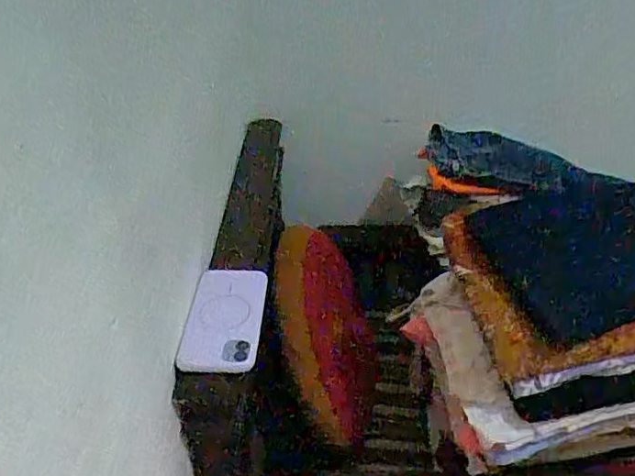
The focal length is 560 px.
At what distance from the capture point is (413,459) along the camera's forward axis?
29.52 inches

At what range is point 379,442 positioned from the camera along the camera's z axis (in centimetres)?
75.3

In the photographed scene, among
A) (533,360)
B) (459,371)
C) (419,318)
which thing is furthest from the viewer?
(419,318)

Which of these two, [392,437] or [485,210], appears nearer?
[485,210]

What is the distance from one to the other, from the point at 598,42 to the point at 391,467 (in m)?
0.56

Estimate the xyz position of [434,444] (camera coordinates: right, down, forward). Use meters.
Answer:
(0.157, 0.277, 0.750)

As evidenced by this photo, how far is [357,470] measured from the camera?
741mm

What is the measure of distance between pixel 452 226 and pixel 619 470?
382 mm

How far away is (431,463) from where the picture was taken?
74.5cm

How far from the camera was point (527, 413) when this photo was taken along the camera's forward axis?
60.8 centimetres

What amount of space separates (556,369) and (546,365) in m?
0.01

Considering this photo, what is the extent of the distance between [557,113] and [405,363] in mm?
368

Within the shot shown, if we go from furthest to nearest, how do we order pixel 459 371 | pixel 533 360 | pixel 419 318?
pixel 419 318 → pixel 459 371 → pixel 533 360

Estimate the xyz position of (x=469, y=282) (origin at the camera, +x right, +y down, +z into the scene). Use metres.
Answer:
(0.174, 0.050, 0.640)

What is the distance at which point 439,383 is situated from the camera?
29.47 inches

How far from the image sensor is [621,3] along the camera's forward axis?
15.94 inches

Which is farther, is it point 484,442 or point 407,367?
point 407,367

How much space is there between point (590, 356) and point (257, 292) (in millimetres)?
362

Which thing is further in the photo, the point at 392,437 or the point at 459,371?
the point at 392,437

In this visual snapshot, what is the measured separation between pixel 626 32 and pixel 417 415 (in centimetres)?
51.6

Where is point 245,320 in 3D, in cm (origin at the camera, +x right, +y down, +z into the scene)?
(-7.6, 8.7, 59.3)

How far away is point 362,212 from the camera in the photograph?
80.7 cm

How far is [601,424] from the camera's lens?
64.0 centimetres
